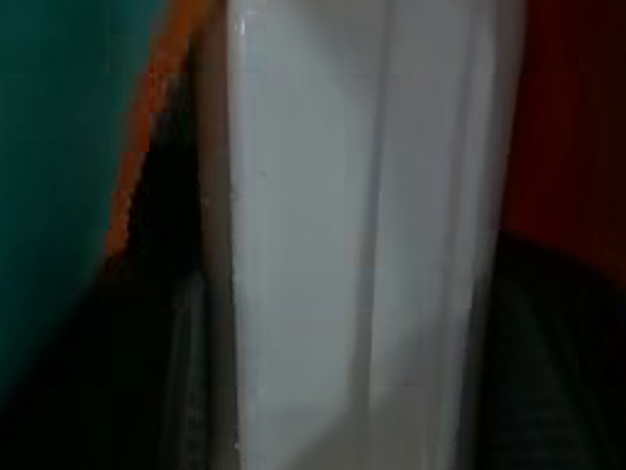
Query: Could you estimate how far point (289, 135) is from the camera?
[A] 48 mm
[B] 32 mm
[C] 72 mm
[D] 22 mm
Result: [C] 72 mm
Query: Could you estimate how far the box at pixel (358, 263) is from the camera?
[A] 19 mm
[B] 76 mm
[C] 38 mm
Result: [B] 76 mm
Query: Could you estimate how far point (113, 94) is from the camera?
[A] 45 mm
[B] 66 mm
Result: [B] 66 mm
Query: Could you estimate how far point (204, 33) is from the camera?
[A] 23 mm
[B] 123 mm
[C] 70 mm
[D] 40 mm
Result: [C] 70 mm
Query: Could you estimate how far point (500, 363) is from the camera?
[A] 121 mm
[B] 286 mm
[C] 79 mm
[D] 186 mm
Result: [C] 79 mm
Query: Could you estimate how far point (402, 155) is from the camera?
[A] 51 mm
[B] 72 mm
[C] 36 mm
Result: [B] 72 mm
